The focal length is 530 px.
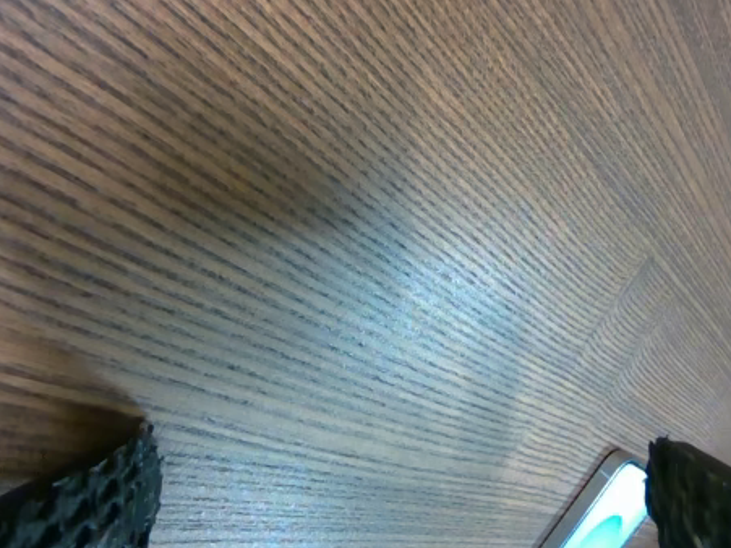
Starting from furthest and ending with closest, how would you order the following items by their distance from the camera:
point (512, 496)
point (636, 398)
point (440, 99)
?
point (636, 398), point (512, 496), point (440, 99)

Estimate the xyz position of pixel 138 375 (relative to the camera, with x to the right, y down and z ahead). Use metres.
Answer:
(-0.039, 0.018, 0.095)

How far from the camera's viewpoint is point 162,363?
0.318ft

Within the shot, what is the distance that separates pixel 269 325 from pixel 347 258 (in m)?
0.02

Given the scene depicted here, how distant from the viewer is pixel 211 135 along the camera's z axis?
0.280 ft

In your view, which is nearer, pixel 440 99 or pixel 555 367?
pixel 440 99

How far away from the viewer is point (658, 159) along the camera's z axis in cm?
15.1

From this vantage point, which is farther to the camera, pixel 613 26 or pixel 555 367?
pixel 555 367

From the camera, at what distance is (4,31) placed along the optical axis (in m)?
0.07

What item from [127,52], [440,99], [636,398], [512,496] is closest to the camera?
[127,52]

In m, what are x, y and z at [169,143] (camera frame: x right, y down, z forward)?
(-0.029, -0.020, 0.083)

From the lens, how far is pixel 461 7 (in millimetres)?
98

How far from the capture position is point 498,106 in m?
0.11

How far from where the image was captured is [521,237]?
0.13 meters

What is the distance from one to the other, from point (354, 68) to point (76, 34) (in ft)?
0.14

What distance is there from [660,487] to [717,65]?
0.13 m

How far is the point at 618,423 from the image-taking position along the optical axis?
0.700ft

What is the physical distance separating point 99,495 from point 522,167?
10.6cm

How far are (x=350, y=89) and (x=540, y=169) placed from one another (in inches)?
2.22

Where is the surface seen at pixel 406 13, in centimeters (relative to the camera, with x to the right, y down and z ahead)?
(0.7, -4.6, 9.3)

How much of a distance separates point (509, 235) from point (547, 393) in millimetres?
69

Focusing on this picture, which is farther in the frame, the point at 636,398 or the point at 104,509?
the point at 636,398

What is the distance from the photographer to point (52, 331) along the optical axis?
0.280ft
